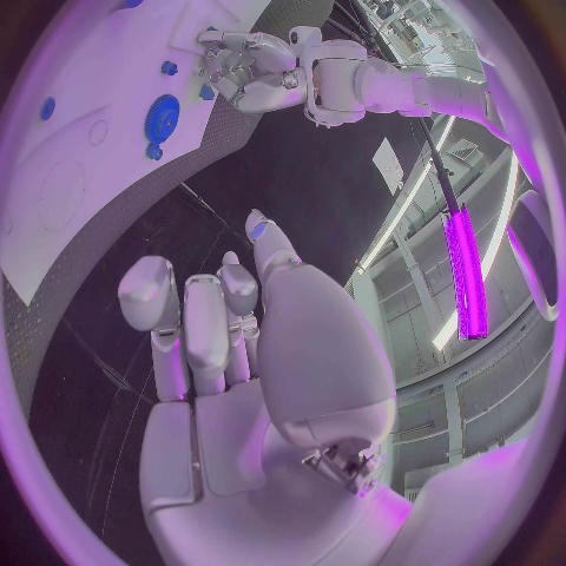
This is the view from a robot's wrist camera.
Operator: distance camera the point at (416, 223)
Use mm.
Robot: 2682 mm
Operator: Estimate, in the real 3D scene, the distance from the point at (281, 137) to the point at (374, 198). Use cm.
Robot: 75.8 cm
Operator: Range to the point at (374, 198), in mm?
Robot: 1003 mm
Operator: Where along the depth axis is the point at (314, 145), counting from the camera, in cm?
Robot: 85.1 cm
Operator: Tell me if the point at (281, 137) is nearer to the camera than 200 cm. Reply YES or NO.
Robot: YES
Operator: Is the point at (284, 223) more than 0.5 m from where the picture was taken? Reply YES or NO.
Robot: YES
